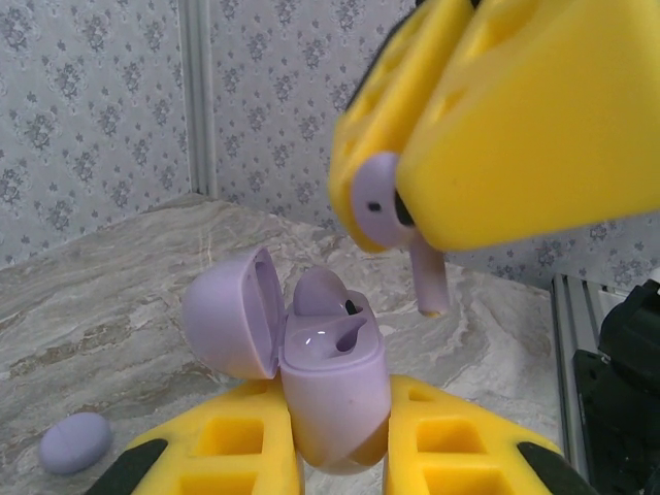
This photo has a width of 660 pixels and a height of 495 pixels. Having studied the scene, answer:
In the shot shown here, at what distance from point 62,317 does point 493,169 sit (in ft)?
1.80

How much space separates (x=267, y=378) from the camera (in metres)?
0.07

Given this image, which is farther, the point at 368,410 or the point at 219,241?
the point at 219,241

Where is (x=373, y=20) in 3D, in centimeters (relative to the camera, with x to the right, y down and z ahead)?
(6.3, -36.8, 64.8)

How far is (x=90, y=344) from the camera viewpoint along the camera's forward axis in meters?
0.44

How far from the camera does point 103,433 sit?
330 mm

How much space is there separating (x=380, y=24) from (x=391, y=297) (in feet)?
1.43

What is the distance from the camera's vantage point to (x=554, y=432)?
39.2cm

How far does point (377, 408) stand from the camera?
0.229ft

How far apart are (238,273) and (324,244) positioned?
0.62 metres

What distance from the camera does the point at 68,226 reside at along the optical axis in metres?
0.65

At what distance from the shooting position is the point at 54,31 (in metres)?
0.56

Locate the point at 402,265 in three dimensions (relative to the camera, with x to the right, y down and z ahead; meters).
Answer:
(0.110, 0.028, 0.659)

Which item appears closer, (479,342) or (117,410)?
(117,410)

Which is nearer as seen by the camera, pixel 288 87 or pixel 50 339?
pixel 50 339

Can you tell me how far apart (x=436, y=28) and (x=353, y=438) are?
8.3 cm

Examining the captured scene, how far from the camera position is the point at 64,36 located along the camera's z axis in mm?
571
